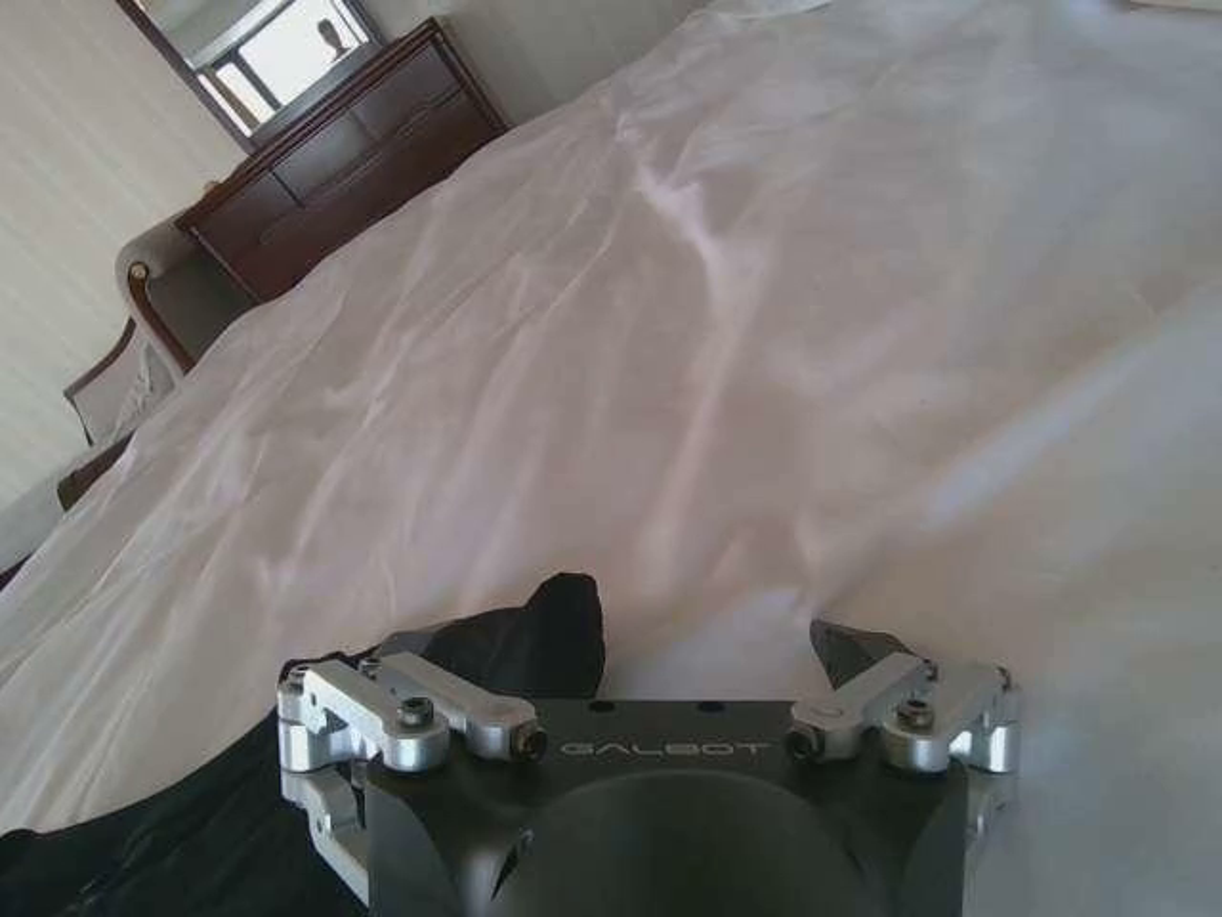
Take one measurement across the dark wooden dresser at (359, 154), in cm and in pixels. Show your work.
Actual size ≈ 112.9 cm
Endpoints: (220, 262), (469, 71)
Size in the image = √((469 - 220)² + (262 - 71)²) = 314 px
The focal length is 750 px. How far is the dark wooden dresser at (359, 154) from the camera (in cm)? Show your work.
Depth = focal length · actual size / size in the image = 750 · 112.9 / 314 = 269.7 cm
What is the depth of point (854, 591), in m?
0.204
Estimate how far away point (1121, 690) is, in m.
0.147
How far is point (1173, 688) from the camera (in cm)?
14.2
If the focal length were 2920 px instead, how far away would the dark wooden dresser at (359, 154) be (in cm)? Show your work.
Depth = focal length · actual size / size in the image = 2920 · 112.9 / 314 = 1049.9 cm
